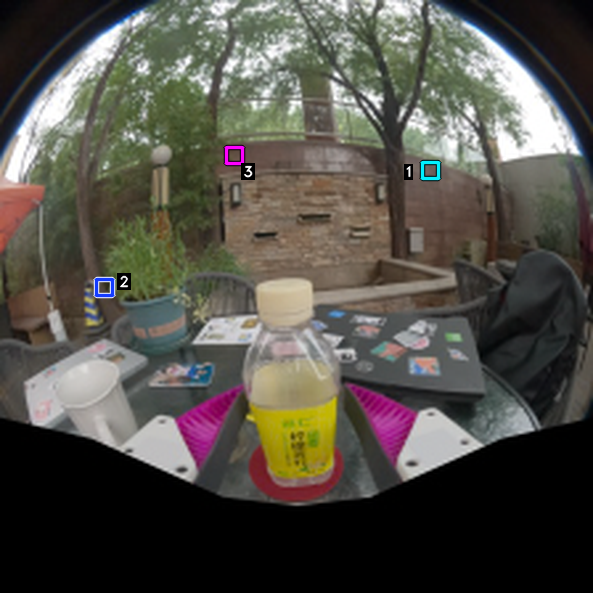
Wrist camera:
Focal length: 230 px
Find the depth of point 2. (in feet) around 7.7 ft
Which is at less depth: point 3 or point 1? point 3
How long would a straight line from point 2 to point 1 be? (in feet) around 18.8 ft
